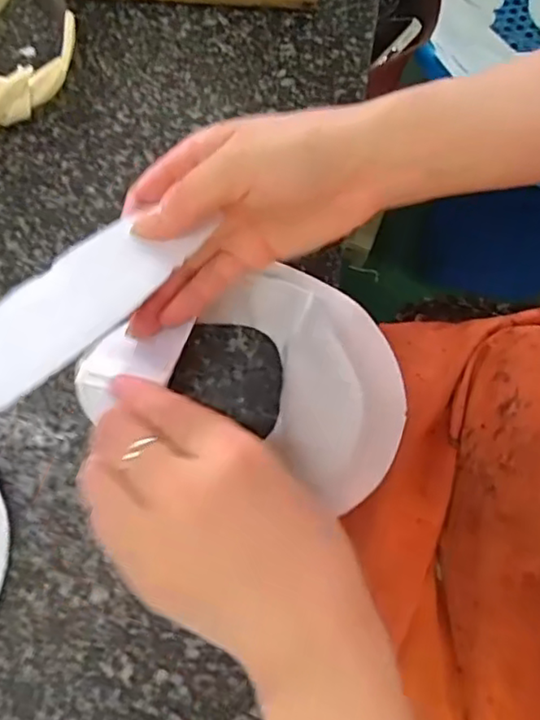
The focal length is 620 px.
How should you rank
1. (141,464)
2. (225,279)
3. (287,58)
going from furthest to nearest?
(287,58) → (225,279) → (141,464)

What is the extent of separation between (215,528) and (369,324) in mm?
160

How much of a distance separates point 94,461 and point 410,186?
0.186m

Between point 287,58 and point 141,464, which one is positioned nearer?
point 141,464

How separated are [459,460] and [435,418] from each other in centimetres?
3.1

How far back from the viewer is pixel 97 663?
1.098ft

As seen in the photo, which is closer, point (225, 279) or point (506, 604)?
point (225, 279)

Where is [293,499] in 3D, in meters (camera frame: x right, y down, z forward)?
(0.009, 0.049, 0.258)

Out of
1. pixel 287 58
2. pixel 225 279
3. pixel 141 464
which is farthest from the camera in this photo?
pixel 287 58

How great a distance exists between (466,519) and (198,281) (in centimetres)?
24.8

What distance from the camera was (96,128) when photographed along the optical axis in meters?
0.376

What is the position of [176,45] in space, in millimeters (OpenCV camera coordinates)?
(-64, -215, 386)

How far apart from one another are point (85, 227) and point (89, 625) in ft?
0.681

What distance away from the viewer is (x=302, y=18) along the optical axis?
0.387 meters

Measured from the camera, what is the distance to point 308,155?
0.835ft

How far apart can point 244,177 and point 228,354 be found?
0.405 feet

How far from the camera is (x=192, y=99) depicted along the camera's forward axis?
0.381 m

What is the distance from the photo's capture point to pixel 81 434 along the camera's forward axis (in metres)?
0.351

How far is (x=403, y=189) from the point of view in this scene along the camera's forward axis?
0.944 ft

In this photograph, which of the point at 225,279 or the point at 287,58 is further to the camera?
the point at 287,58

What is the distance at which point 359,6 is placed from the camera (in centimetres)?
39.1

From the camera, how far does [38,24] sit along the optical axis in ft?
1.267

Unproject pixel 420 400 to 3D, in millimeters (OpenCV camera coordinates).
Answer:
(111, 23, 475)
